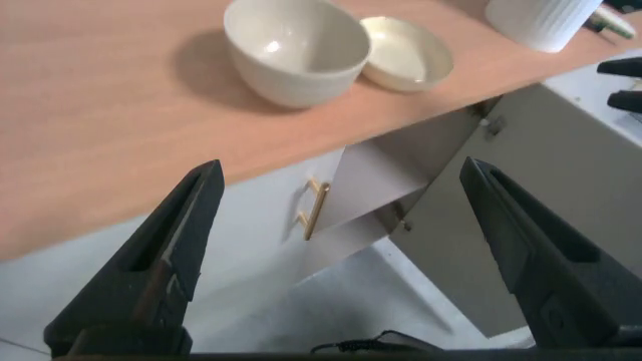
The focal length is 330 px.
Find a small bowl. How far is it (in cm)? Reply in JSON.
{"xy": [319, 53], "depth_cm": 37.8}
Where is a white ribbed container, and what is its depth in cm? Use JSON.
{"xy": [540, 23], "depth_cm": 51.9}
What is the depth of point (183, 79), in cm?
32.0
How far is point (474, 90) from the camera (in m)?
0.42
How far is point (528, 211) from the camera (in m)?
0.10
